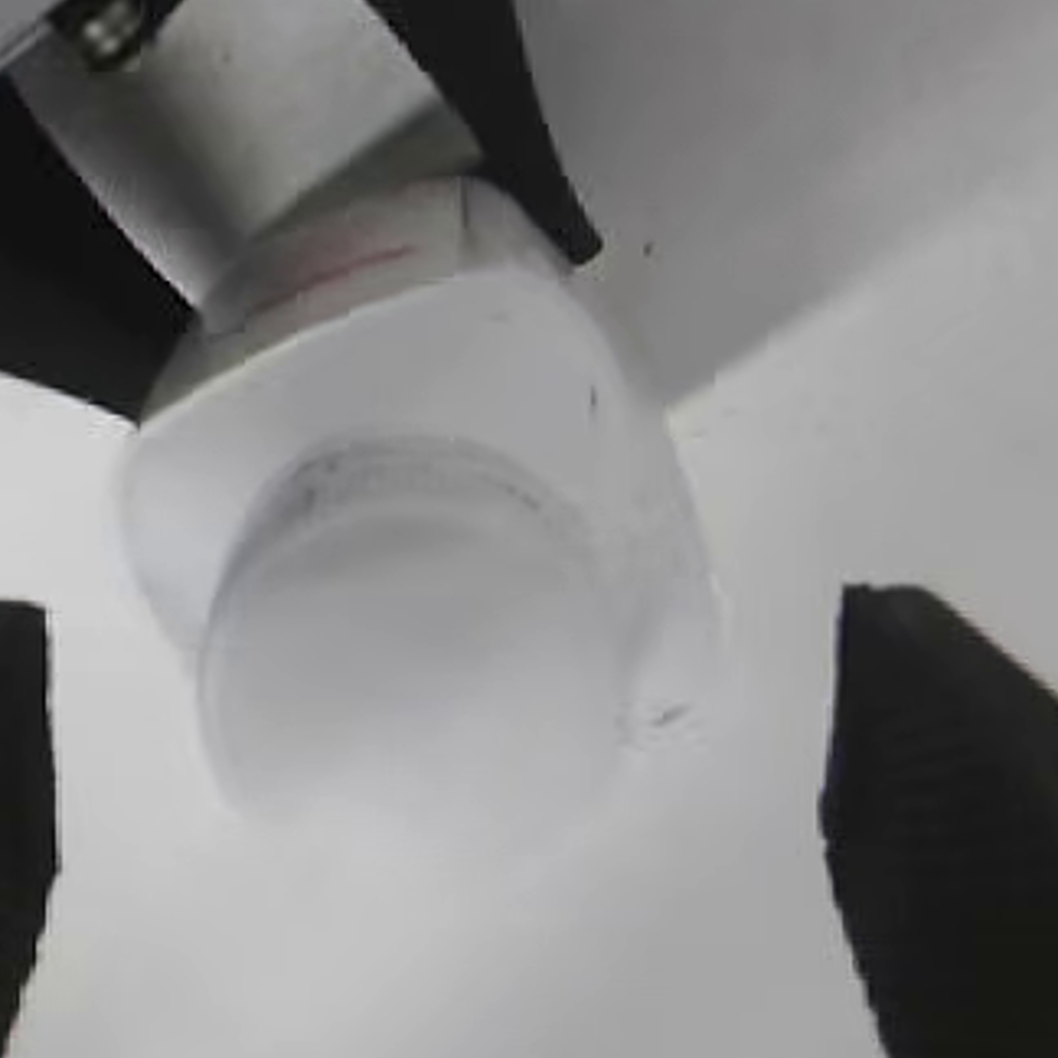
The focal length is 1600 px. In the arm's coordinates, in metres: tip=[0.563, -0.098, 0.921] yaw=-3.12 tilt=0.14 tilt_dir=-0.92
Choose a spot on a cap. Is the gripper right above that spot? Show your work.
Cap: at (406, 631)
Spot straight below the gripper: (464, 555)
Error right in the picture: about -0.005 m
Error up in the picture: about -0.007 m
Picture right, in the arm's axes = (cos(yaw), sin(yaw)) = (cos(-3.12), sin(-3.12)) = (-1.000, -0.022)
Picture up, in the arm's axes = (-sin(yaw), cos(yaw)) = (0.022, -1.000)
Move = error right * picture right + error up * picture up = -0.005 * (-1.000, -0.022) + (-0.007) * (0.022, -1.000) = (0.005, 0.007) m
Goal = tip + move = (0.563, -0.098) + (0.005, 0.007) = (0.568, -0.091) m
Length of the move = sqrt(0.005^2 + 0.007^2) = 0.009 m
Lined up (within 0.02 m)? 0.009 < 0.02, so yes
